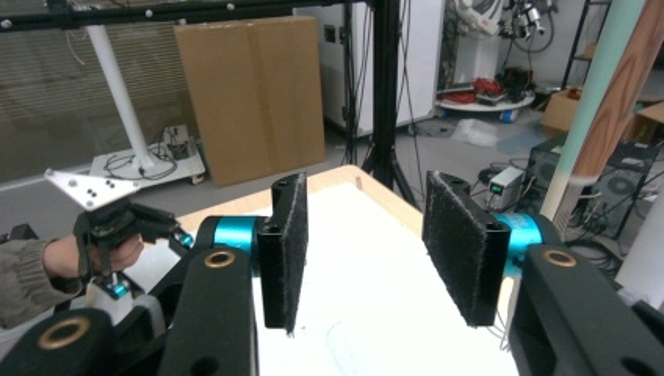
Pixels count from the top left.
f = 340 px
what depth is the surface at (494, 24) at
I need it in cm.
250.7
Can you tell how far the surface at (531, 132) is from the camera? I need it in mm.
2528
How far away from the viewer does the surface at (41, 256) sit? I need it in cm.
42.0
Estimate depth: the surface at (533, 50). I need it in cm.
295.2
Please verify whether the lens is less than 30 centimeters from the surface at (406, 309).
nope
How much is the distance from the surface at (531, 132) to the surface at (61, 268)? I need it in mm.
2832
